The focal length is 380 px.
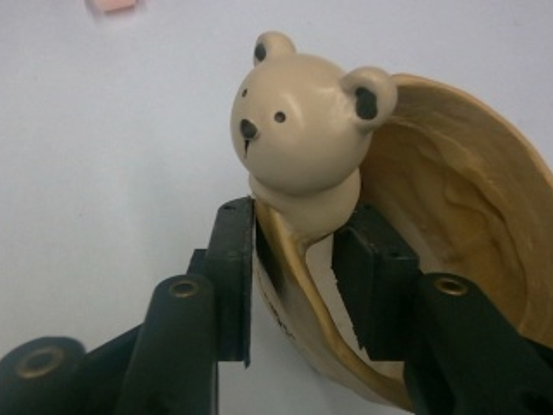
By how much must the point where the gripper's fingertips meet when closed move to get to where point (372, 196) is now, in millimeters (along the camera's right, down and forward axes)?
(31, -10, 25)

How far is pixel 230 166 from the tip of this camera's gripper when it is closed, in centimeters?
6.5

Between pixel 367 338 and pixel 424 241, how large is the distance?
0.06 meters

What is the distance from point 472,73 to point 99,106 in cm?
18.5

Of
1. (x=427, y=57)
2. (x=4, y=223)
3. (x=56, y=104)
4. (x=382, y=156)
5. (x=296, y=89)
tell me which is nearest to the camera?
(x=296, y=89)

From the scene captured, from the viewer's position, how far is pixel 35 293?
0.14 meters

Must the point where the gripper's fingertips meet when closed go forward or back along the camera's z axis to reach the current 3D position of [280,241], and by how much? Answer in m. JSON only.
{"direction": "back", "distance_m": 0.045}

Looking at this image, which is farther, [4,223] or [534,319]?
[4,223]

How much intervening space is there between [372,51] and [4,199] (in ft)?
0.61

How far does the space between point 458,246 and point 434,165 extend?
0.086 ft

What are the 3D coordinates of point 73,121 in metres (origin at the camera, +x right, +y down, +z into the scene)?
(-0.095, -0.040, 0.170)

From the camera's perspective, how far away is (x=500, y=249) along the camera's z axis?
88 mm

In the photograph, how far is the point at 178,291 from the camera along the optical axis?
6.8cm

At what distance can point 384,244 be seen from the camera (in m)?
0.08

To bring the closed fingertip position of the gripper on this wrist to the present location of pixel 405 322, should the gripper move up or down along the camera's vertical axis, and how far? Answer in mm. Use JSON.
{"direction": "down", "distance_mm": 17}

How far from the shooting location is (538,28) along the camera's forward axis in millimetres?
204

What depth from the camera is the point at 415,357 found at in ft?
0.23

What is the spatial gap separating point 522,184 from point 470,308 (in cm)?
2.9

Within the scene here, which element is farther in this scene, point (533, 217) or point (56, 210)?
point (56, 210)

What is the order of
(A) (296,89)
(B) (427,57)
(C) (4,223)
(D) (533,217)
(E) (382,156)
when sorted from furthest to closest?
1. (B) (427,57)
2. (C) (4,223)
3. (E) (382,156)
4. (D) (533,217)
5. (A) (296,89)

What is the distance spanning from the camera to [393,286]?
7.6 cm

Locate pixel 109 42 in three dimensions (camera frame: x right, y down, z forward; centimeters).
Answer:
(-8.5, -8.4, 18.6)

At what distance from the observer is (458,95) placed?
0.07 m

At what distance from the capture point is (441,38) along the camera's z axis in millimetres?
199

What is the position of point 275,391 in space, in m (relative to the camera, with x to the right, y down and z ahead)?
(0.000, 0.068, 0.139)

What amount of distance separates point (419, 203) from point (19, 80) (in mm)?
189

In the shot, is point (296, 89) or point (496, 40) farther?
point (496, 40)
